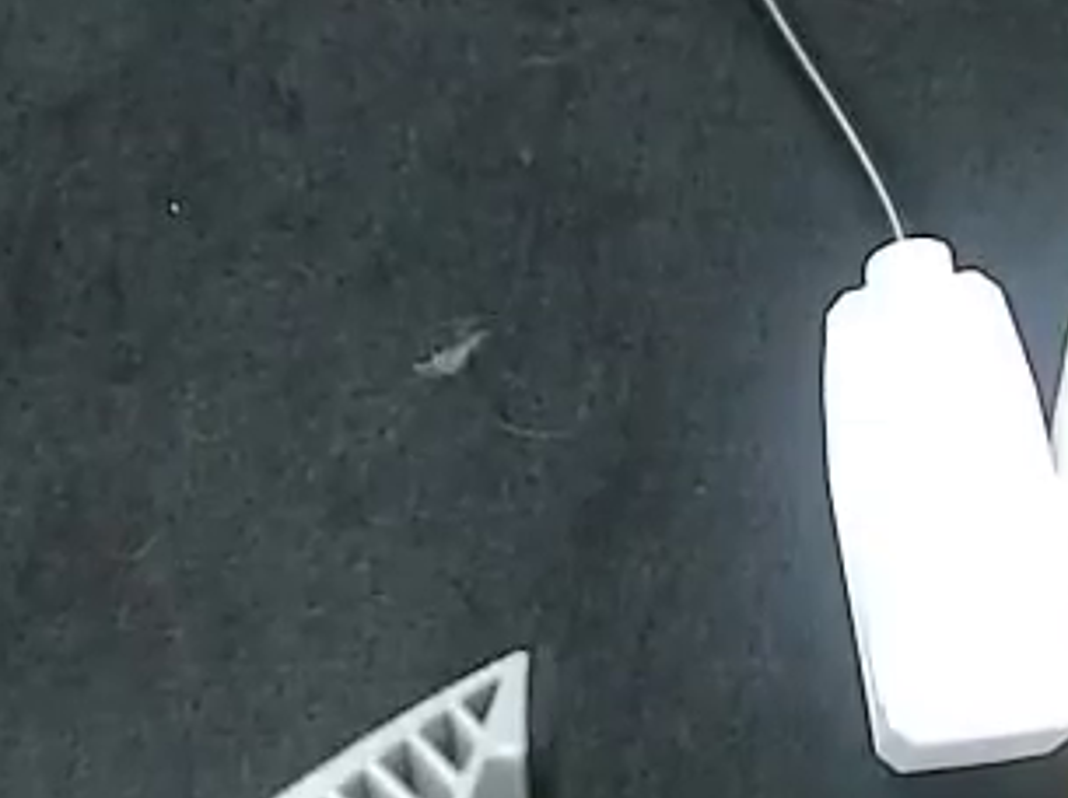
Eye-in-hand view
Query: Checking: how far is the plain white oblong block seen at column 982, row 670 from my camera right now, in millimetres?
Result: 149 mm
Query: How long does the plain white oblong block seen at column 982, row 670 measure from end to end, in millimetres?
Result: 53 mm
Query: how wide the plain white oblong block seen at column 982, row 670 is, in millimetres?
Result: 21 mm
